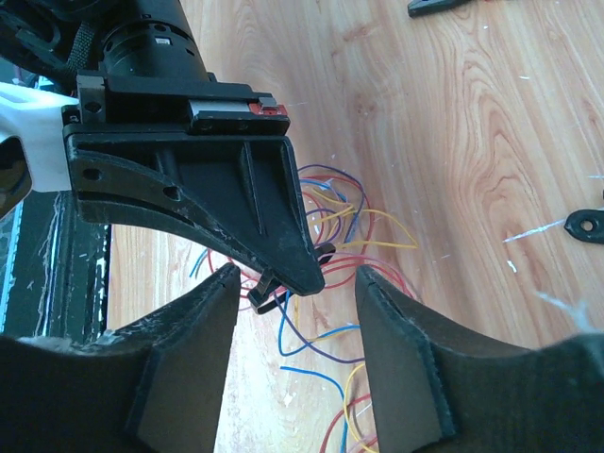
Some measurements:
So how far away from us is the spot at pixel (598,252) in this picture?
25.8 centimeters
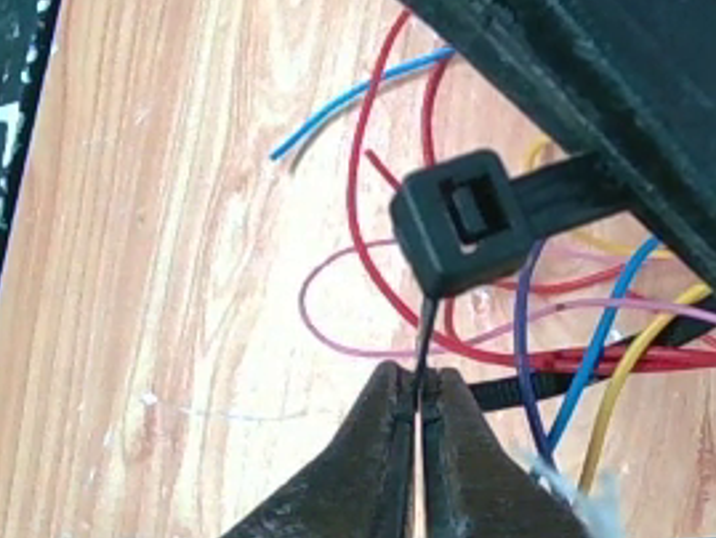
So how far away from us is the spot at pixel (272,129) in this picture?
28.6 centimeters
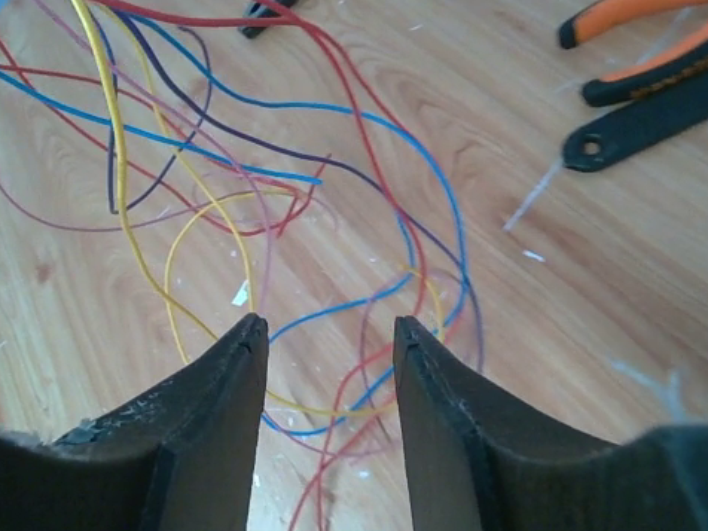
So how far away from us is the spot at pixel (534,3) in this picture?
32.1 centimeters
